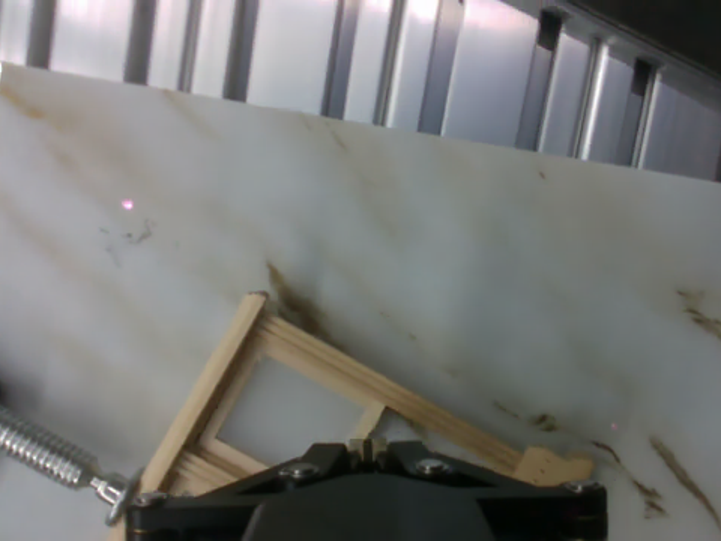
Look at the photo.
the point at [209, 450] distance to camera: 10.9 inches
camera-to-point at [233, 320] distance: 10.3 inches
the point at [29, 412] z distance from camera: 11.3 inches
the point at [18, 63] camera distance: 10.9 inches
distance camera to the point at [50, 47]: 10.9 inches
